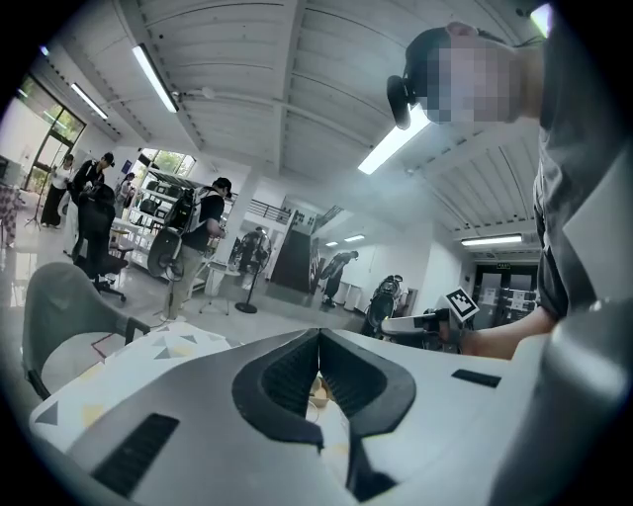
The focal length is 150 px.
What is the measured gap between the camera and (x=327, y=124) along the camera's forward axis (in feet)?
4.921

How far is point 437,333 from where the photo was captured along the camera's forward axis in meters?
0.200

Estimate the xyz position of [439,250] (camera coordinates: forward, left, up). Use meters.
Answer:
(2.656, -2.623, 0.065)

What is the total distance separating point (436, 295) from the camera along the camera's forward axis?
260.2 cm

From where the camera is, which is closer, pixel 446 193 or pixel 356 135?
pixel 356 135

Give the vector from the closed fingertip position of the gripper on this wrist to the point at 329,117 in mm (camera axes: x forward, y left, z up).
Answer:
(1381, -162, 1778)

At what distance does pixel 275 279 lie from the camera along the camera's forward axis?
15.904ft

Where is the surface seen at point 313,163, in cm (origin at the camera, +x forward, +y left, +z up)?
(251.8, 6.1, 166.9)

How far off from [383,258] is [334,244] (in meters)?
1.700

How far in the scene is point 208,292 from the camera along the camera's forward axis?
2429 millimetres

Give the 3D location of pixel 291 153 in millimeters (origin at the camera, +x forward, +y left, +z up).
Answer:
(2393, 454, 1814)

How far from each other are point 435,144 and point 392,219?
2165mm

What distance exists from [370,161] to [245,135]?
2253mm

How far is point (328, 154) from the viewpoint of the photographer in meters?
2.178

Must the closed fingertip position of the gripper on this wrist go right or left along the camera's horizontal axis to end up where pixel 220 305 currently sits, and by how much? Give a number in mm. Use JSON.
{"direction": "left", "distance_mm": 1664}

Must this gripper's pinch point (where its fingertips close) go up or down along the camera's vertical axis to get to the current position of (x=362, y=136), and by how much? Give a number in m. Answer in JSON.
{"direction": "up", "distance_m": 1.508}

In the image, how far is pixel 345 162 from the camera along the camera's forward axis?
2.229 metres

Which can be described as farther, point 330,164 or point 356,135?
point 330,164

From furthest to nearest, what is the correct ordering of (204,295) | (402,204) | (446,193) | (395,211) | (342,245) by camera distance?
1. (342,245)
2. (395,211)
3. (402,204)
4. (204,295)
5. (446,193)

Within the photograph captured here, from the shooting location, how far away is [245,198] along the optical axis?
2.704 m

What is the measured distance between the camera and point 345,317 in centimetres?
338.2

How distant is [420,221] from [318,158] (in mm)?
2596

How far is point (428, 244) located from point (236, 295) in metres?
4.058

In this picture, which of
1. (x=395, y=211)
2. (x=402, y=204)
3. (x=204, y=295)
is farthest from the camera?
(x=395, y=211)

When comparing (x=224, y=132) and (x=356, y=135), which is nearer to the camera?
(x=356, y=135)

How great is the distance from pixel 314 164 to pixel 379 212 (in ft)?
5.983

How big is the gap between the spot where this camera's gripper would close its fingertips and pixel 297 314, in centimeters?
326.9
